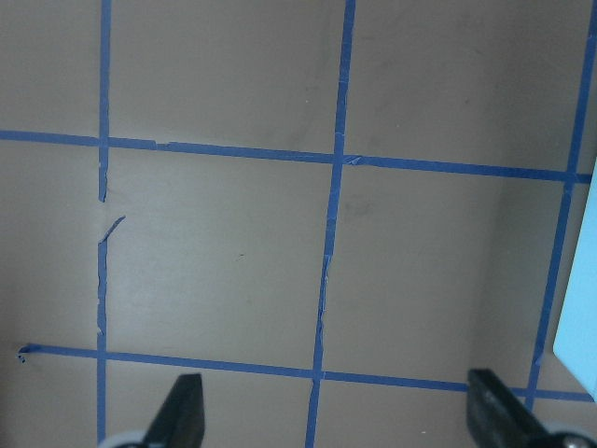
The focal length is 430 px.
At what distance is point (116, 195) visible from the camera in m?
0.464

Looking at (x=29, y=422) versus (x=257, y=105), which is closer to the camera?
(x=257, y=105)

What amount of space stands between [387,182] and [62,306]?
0.384 meters

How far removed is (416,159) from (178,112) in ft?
0.818

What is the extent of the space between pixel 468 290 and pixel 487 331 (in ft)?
0.169

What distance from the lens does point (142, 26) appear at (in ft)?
1.428

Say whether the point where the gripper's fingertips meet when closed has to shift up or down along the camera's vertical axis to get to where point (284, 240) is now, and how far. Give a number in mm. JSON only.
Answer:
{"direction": "up", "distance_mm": 40}

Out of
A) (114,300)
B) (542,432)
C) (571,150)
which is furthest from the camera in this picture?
(114,300)

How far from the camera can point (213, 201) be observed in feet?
1.512

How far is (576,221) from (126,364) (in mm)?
514

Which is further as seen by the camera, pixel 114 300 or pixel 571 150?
pixel 114 300

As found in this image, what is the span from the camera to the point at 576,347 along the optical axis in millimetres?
428

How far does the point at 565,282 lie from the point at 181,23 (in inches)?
18.87

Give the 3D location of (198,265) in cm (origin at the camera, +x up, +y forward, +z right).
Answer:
(-4.5, 47.3, -11.1)

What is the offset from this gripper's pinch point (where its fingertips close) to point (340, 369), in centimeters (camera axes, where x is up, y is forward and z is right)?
(-10.5, 32.5, 3.4)

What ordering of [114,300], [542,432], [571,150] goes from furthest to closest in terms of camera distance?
[114,300] > [571,150] > [542,432]

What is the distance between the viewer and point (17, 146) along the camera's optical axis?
1.509 ft

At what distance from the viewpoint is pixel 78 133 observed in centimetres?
45.5

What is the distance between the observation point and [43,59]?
17.49 inches

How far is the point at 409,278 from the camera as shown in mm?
466

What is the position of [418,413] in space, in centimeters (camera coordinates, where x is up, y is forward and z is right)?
(-21.4, 49.0, 13.3)

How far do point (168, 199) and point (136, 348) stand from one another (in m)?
0.176

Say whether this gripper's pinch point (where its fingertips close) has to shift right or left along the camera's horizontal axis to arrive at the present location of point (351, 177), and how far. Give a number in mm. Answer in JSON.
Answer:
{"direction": "right", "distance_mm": 41}

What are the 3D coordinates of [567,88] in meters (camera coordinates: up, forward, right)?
(0.135, 0.428, 0.265)

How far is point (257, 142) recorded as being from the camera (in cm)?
44.9

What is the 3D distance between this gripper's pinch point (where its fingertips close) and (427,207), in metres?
0.325
